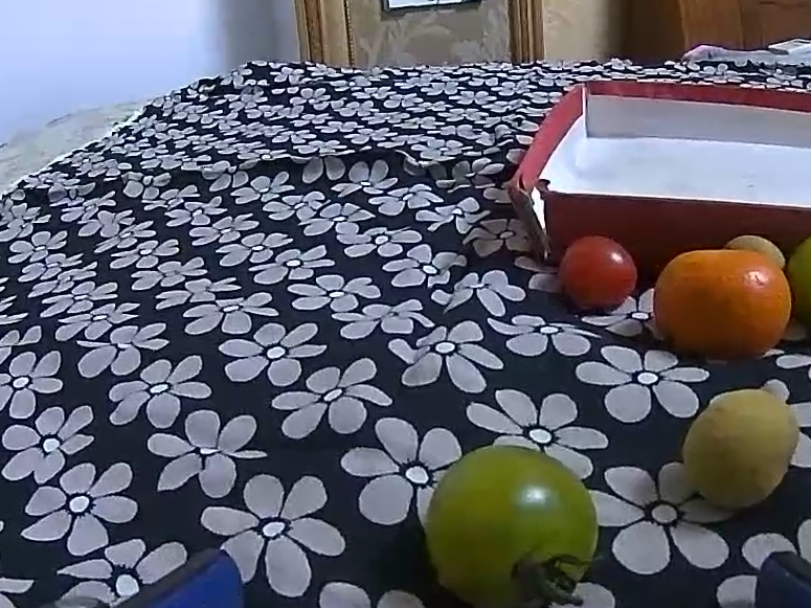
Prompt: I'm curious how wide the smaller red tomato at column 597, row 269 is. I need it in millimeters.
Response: 27 millimeters or so.

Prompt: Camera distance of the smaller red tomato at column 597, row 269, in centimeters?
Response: Depth: 27.6 centimeters.

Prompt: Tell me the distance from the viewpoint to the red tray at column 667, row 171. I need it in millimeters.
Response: 406 millimeters, roughly.

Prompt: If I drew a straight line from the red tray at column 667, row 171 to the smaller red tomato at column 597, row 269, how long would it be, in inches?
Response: It's about 6.2 inches.

